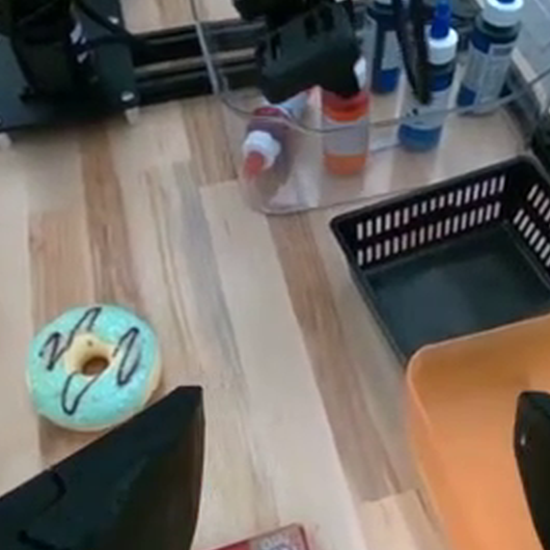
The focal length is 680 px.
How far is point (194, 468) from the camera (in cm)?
9.8
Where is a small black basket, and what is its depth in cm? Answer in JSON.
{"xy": [476, 254], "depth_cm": 49.3}
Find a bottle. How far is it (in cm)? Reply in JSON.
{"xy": [420, 129], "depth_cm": 52.9}
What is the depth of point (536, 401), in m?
0.100
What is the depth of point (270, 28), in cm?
39.0
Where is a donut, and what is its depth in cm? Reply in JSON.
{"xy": [94, 364], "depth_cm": 42.7}
